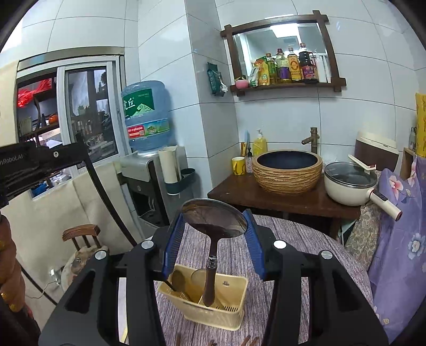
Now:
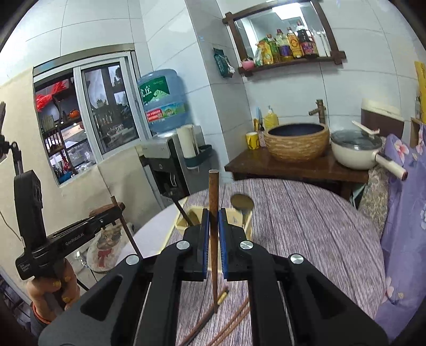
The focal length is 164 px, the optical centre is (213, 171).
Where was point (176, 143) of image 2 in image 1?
[157, 166]
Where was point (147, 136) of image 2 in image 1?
[127, 152]
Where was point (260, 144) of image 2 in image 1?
[246, 170]
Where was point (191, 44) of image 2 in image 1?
[184, 55]
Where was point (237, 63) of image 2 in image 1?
[230, 81]
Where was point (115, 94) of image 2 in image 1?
[97, 102]
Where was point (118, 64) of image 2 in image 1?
[105, 68]
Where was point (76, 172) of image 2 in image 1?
[51, 185]
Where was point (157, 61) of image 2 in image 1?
[145, 70]
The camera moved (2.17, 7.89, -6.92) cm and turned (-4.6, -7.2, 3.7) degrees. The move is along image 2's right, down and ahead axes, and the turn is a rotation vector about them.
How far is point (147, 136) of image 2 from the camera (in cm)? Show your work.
Same point in image 1: (127, 152)
Lens distortion: too large to triangulate
Depth by eye ≈ 113.0 cm
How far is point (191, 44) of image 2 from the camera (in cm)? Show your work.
Same point in image 1: (184, 55)
Lens distortion: too large to triangulate
Depth by eye ≈ 75.8 cm
